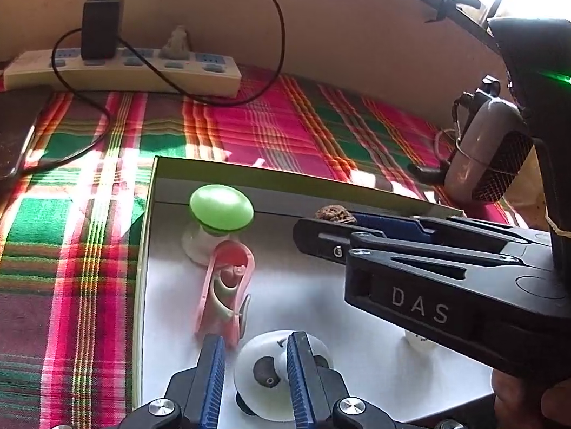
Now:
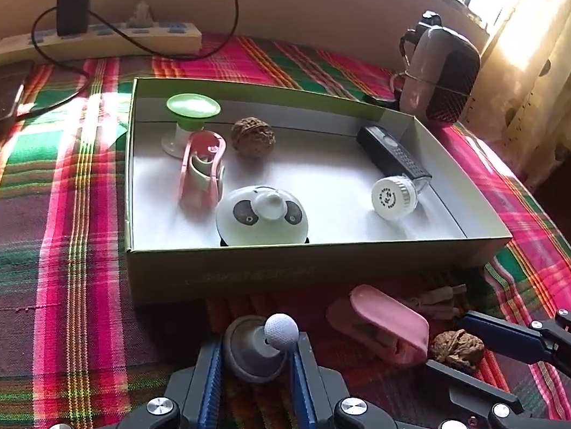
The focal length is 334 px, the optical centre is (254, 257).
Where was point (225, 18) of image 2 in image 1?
[270, 55]
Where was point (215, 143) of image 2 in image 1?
[242, 261]
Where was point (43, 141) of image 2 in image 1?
[49, 213]
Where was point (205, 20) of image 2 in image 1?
[248, 53]
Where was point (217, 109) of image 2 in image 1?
[248, 215]
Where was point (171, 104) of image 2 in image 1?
[195, 201]
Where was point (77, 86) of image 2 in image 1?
[95, 132]
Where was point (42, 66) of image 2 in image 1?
[62, 95]
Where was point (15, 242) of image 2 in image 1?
[15, 356]
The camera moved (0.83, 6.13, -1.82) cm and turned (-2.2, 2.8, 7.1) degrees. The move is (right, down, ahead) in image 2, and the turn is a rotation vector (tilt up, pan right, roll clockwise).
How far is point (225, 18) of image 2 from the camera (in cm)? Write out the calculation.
Same point in image 1: (270, 55)
Lens distortion: too large to triangulate
Depth ≈ 40.4 cm
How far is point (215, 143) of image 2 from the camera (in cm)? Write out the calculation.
Same point in image 1: (242, 261)
Lens distortion: too large to triangulate
Depth ≈ 18.0 cm
